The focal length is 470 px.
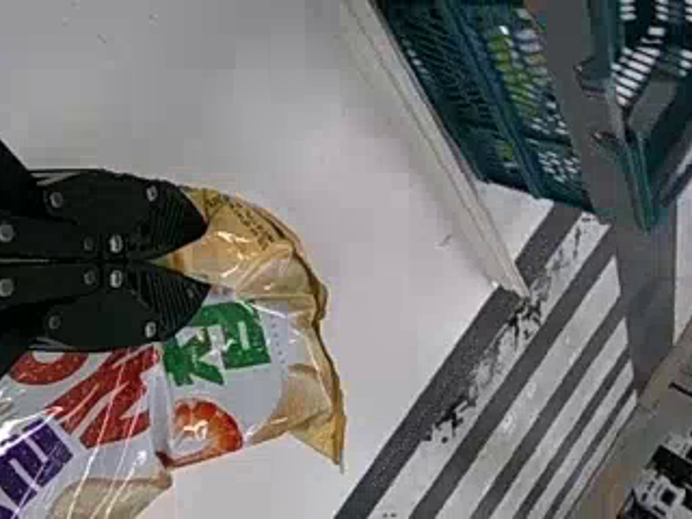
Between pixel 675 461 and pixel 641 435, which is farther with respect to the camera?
pixel 675 461

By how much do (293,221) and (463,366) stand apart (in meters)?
2.068

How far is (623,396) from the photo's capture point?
15.615 feet

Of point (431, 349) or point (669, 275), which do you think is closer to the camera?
point (431, 349)

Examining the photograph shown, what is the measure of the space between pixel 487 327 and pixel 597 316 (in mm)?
1462

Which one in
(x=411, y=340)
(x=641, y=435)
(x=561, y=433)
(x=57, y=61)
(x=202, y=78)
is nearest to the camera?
(x=57, y=61)

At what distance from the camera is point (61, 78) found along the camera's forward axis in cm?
22.3

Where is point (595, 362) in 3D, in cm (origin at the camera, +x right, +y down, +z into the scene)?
(196.5, 81.0, 364.2)

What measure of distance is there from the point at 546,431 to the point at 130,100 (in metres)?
3.867

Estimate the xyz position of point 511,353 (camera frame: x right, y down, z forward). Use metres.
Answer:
(0.902, 0.514, 2.542)

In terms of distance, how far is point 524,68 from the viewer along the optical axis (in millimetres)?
279

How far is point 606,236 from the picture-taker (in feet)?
9.132

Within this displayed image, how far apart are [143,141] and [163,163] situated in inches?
0.63

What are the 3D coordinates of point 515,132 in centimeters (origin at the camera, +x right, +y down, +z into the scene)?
(12.5, -9.3, 34.3)

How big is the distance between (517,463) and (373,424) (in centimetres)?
335.6

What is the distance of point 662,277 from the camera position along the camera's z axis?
3997mm

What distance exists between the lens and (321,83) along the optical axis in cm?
31.2

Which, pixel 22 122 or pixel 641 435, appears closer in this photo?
pixel 22 122

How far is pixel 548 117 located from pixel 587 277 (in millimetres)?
2882

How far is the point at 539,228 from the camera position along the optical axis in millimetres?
2206

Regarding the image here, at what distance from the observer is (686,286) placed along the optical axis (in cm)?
469.8

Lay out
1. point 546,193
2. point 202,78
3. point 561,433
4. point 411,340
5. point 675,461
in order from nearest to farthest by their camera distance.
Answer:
point 202,78, point 546,193, point 411,340, point 561,433, point 675,461

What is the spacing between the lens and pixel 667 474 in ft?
23.776
